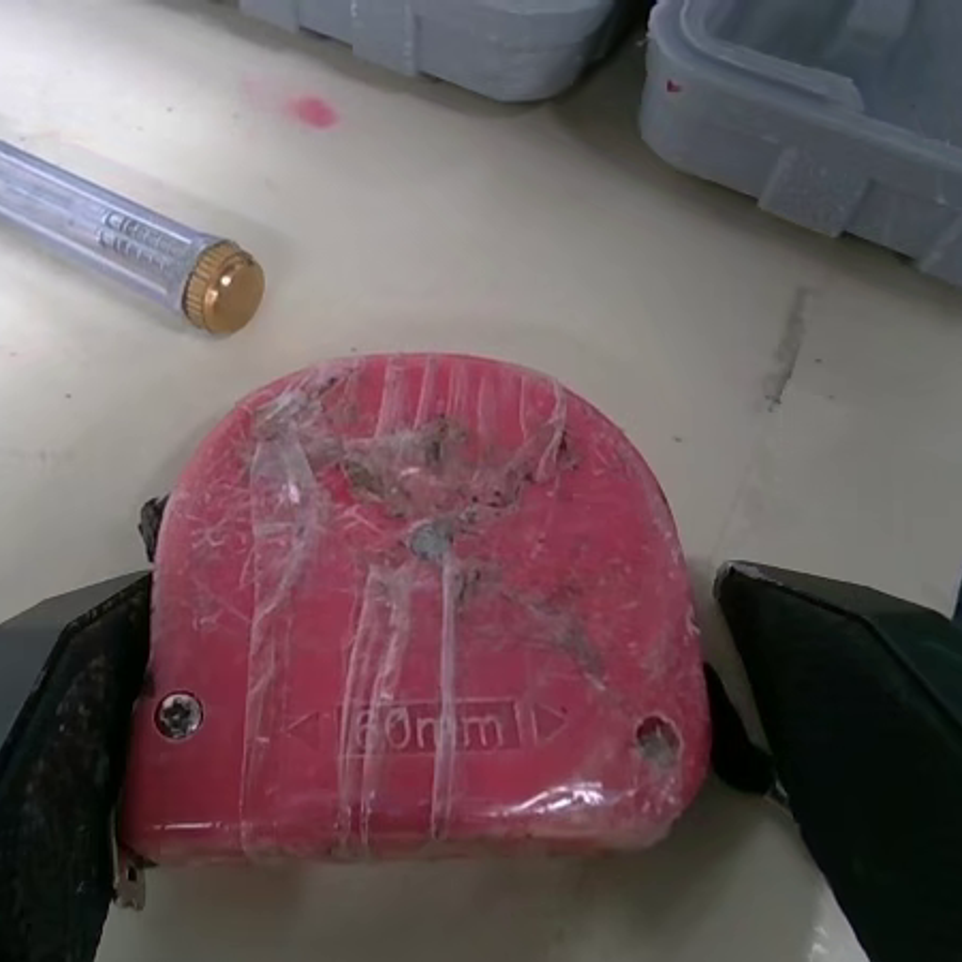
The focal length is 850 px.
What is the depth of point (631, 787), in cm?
7.4
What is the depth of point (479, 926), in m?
0.088
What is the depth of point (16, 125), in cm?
14.2
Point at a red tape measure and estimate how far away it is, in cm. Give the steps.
Location: (409, 610)
Opposite edges: (152, 611), (688, 595)
Size in pixels = √((688 − 152)² + (611 − 595)²) = 536 px
Actual size ≈ 5.4 cm
Depth = focal length × actual size / size in pixels = 850 × 5.4 / 536 = 8.6 cm
